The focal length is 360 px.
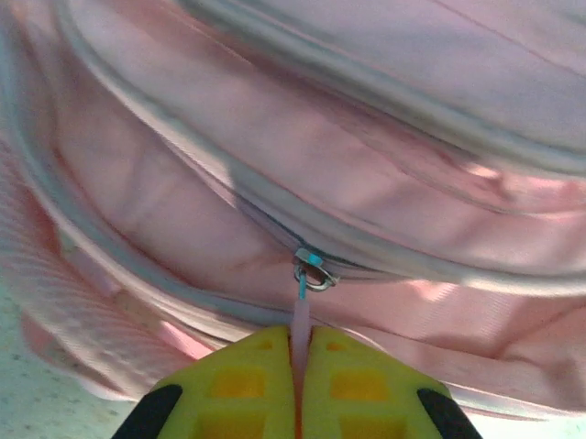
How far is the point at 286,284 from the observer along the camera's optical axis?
0.121 meters

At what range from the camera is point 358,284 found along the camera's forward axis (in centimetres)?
12.4

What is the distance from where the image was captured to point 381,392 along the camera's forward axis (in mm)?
65

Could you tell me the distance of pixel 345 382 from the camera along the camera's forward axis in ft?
0.227

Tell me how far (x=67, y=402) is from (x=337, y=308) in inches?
5.09

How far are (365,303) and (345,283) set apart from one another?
1.1 cm

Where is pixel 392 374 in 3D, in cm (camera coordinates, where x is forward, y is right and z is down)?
(6.7, 1.9, 2.9)

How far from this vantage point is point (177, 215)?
0.414 ft

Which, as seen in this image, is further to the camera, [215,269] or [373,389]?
[215,269]

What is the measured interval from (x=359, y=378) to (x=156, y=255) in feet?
0.282

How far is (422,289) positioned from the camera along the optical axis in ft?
0.412

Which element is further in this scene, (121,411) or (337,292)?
(121,411)

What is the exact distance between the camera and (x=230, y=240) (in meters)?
0.125

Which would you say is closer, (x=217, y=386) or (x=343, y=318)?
(x=217, y=386)

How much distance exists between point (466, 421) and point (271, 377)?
0.109ft

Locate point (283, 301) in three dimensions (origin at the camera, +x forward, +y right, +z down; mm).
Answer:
(121, -3, 28)

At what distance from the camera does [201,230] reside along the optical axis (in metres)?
0.126

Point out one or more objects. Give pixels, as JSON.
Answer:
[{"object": "metal slider ring", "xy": [315, 274]}]
